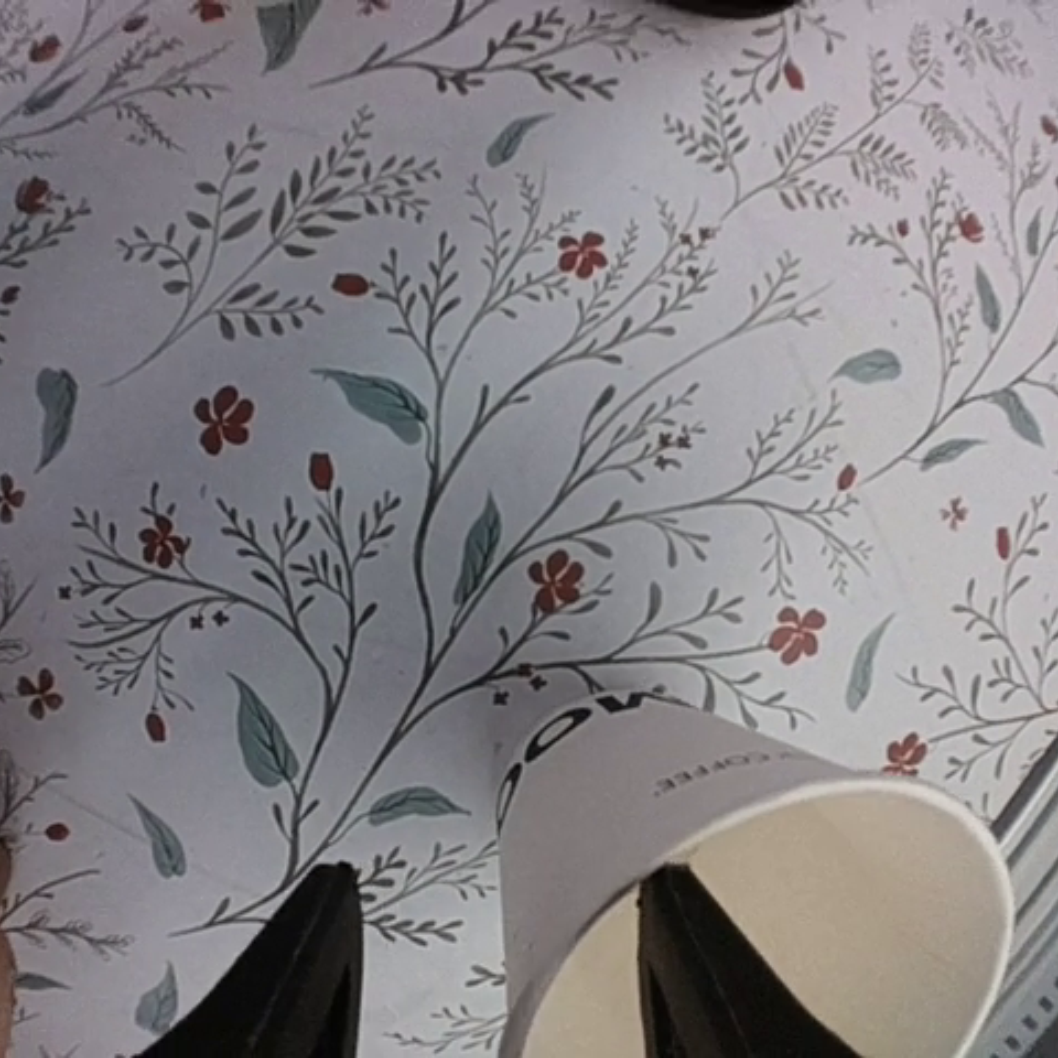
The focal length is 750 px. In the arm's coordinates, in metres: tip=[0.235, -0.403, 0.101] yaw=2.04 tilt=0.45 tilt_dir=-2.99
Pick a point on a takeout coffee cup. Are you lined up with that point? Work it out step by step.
Takeout coffee cup: at (865, 882)
Going straight down, the gripper lands at: (446, 710)
Gap right in the image ~ 0.075 m
Gap up in the image ~ -0.021 m
Image right, in the arm's axes = (cos(yaw), sin(yaw)) = (cos(2.04), sin(2.04)) = (-0.452, 0.892)
Image up, in the arm's axes = (-sin(yaw), cos(yaw)) = (-0.892, -0.452)
Move = gap right * image right + gap up * image up = 0.075 * (-0.452, 0.892) + (-0.021) * (-0.892, -0.452) = (-0.015, 0.076) m
New position = tip + move = (0.235, -0.403) + (-0.015, 0.076) = (0.220, -0.327) m
Length of the move = sqrt((-0.015)**2 + 0.076**2) = 0.077 m
Lined up (within 0.02 m)? 0.077 >= 0.02, so no
